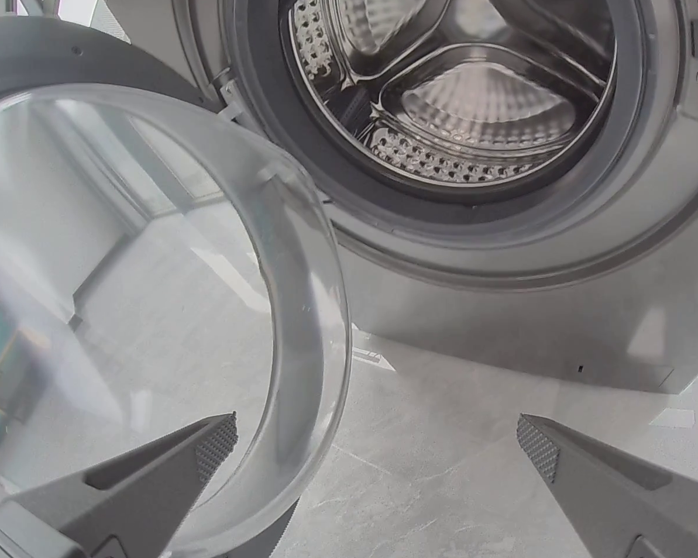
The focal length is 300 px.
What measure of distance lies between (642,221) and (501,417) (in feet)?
1.210

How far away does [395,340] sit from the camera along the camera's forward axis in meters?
0.596

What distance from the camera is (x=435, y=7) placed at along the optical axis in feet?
1.069

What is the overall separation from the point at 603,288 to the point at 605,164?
131mm

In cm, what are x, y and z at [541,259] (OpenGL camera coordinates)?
(17.8, 1.6, -25.0)

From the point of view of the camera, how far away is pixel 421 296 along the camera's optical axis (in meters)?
0.400

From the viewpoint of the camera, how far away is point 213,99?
0.946ft

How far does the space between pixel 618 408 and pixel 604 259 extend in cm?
30.0

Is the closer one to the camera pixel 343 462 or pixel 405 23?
pixel 405 23

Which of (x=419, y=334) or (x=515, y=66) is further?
(x=419, y=334)

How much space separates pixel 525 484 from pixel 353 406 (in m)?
0.330

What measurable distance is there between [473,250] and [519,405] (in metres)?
0.301

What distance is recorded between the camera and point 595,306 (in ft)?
0.817

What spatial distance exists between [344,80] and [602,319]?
532 millimetres

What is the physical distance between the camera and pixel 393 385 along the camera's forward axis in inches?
22.02

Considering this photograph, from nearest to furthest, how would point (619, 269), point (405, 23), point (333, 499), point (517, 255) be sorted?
1. point (619, 269)
2. point (517, 255)
3. point (405, 23)
4. point (333, 499)

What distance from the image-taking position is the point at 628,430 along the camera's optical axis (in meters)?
0.304

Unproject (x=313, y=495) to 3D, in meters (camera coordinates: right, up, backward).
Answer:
(-0.068, -0.389, -0.481)

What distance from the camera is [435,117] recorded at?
46.4 centimetres

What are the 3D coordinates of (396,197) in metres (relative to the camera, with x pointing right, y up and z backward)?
(0.053, 0.091, -0.332)

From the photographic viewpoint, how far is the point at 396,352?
0.602 metres

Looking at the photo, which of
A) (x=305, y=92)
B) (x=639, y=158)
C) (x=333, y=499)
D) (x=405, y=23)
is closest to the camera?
(x=639, y=158)
